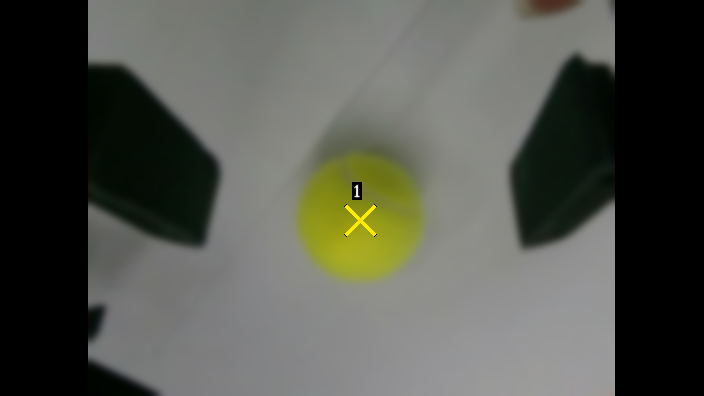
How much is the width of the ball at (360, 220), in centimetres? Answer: about 6.2 cm
